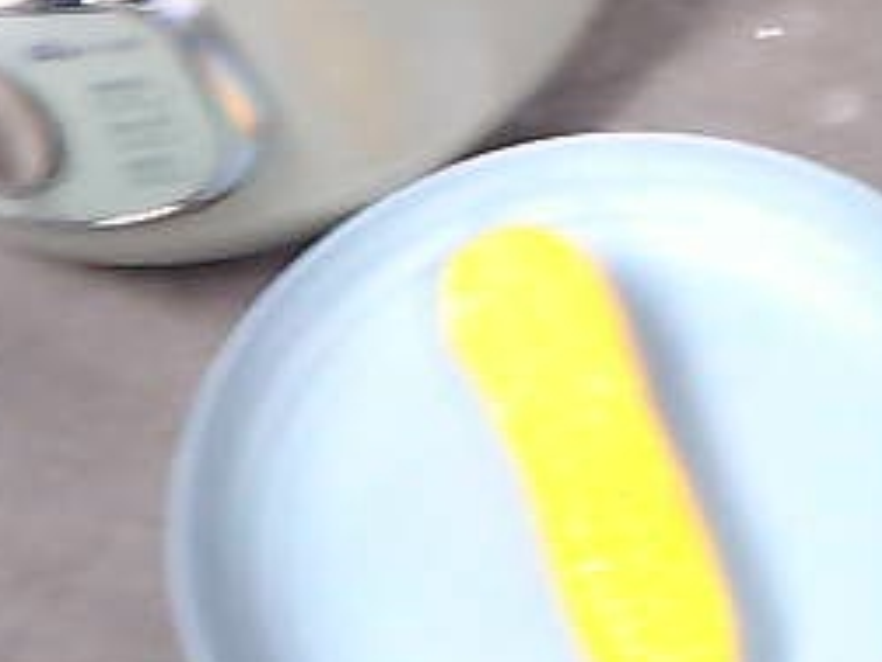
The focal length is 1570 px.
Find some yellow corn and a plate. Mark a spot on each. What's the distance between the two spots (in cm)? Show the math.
Yellow corn: pixel (537, 327), depth: about 36.0 cm
Plate: pixel (862, 404), depth: about 37.4 cm
Gap across the image: about 8.0 cm
Depth gap = 37.4 - 36.0 = 1.4 cm
Distance = sqrt(gap across the image^2 + depth gap^2) = sqrt(8.0^2 + 1.4^2) = 8.1 cm
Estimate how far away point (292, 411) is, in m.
0.395
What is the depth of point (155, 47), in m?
0.344
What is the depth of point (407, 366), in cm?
40.3
